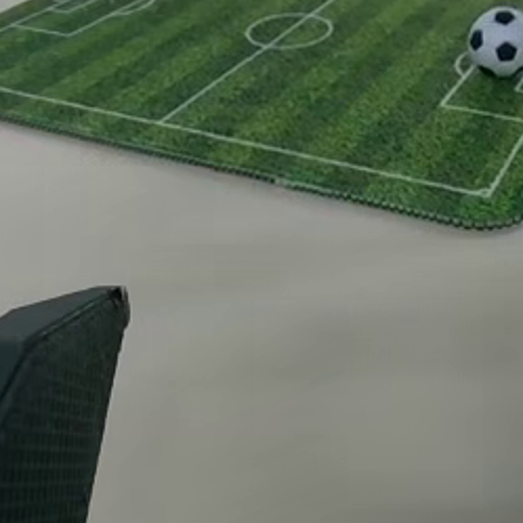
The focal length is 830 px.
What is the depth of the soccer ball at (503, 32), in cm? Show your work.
Actual size ~ 2.4 cm
Edges: (503, 7), (503, 76)
Apparent size = 76 - 7 = 69 px
Distance = focal length * actual size / apparent size = 830 * 2.4 / 69 = 28.9 cm
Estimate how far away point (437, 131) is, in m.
0.250
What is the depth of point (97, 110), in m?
0.265
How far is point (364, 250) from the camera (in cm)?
20.6
